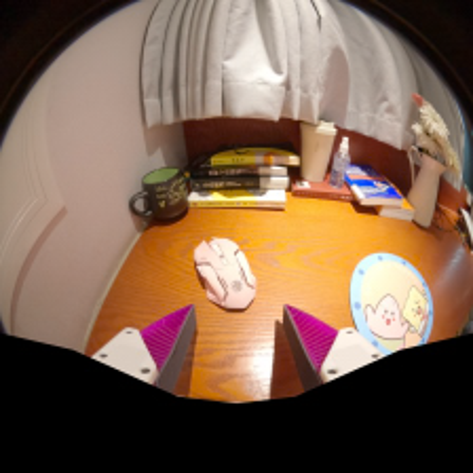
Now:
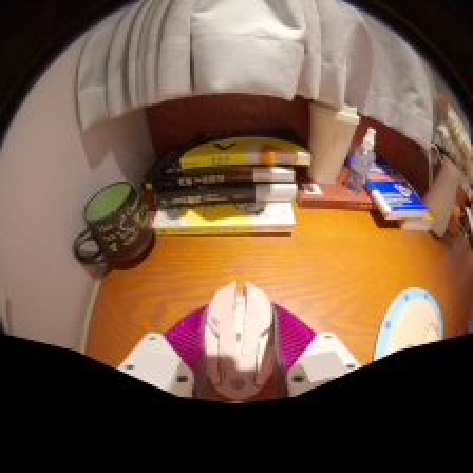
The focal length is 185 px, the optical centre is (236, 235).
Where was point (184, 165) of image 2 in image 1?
[213, 162]
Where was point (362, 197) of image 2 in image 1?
[343, 190]
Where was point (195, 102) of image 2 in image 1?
[221, 122]
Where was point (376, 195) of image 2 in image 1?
[354, 188]
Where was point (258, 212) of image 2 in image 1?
[261, 194]
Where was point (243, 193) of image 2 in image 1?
[252, 181]
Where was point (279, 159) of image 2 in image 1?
[277, 160]
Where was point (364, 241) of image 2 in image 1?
[341, 219]
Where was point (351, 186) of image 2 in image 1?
[334, 182]
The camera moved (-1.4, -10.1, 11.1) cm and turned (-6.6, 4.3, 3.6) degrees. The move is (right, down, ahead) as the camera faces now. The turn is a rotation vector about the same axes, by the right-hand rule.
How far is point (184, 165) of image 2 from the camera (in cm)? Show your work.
Match in image 1: (213, 162)
Lens distortion: too large to triangulate
Depth ≈ 26.9 cm
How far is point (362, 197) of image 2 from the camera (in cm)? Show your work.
Match in image 1: (343, 190)
Lens distortion: too large to triangulate
Depth ≈ 29.1 cm
